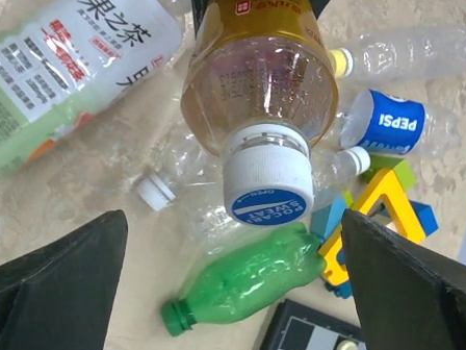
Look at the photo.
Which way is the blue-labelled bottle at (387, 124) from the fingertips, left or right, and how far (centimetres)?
16.3 cm right.

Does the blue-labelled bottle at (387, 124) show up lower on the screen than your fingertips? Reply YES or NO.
NO.

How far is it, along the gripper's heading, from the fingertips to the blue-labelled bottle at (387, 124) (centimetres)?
24.0 cm.

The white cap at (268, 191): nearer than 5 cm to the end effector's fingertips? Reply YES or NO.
YES.

